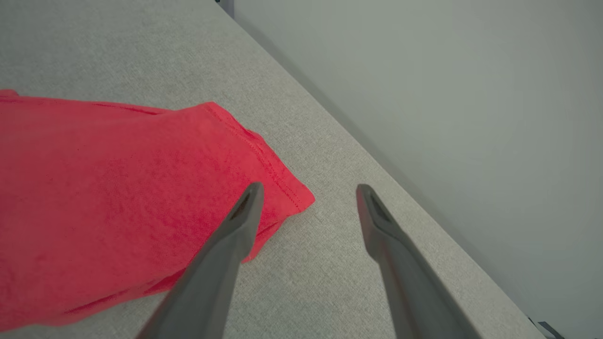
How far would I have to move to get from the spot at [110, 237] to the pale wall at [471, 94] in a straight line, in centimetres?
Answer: 45.2 centimetres.
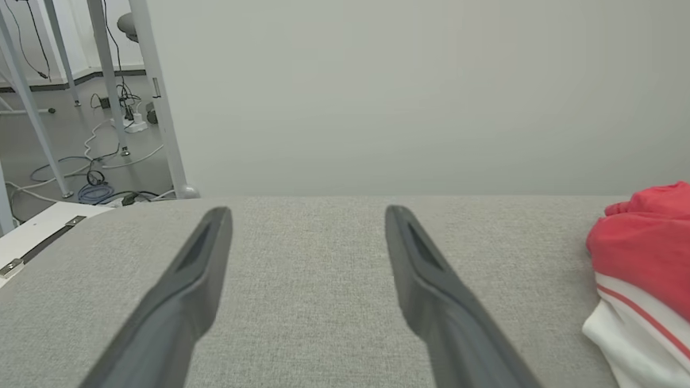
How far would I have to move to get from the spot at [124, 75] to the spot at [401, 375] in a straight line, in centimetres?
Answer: 300.4 centimetres.
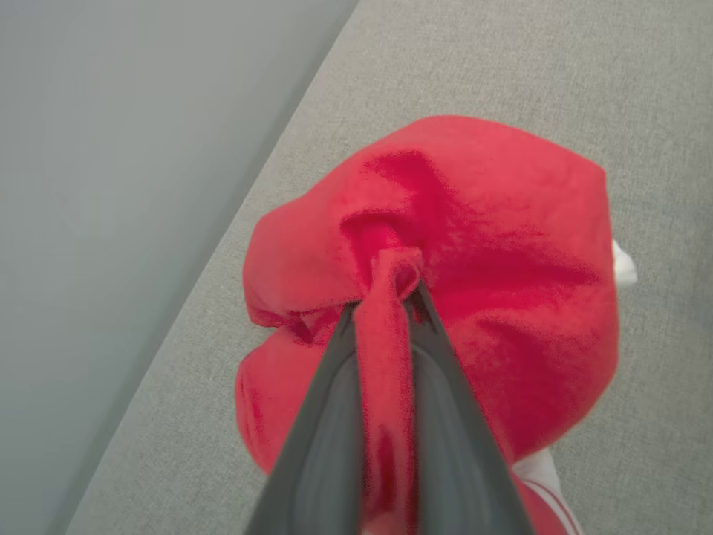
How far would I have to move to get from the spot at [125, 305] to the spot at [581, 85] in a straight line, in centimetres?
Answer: 56.2 centimetres.
